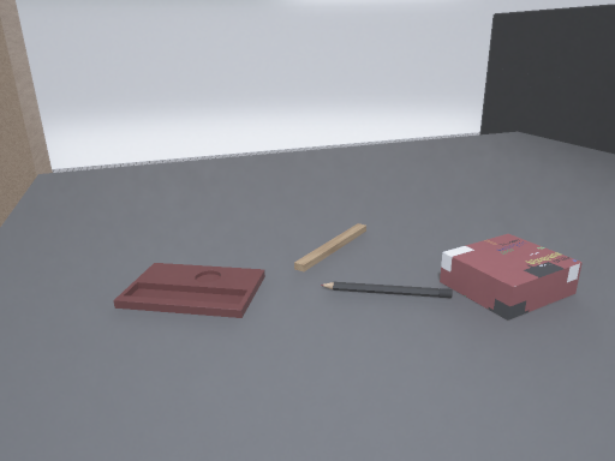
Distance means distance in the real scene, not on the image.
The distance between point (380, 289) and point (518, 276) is 13.1 centimeters.
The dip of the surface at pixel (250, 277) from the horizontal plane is 1 deg.
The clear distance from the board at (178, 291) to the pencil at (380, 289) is 6.6 centimeters.
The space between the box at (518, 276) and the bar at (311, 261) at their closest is 13.7 centimeters.
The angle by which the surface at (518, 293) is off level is 89 deg.
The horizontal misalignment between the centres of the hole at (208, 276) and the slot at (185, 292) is 3.9 centimeters.
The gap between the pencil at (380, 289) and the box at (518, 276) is 1.1 centimeters.
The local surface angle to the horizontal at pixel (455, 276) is 90 deg.
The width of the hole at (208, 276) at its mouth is 2.8 centimeters.
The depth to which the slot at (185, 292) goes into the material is 0.7 centimeters.
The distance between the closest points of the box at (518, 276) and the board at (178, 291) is 19.0 centimeters.
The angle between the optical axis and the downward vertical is 68 deg.
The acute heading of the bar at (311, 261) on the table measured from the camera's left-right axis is 55 deg.
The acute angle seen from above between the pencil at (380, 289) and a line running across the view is 10 deg.
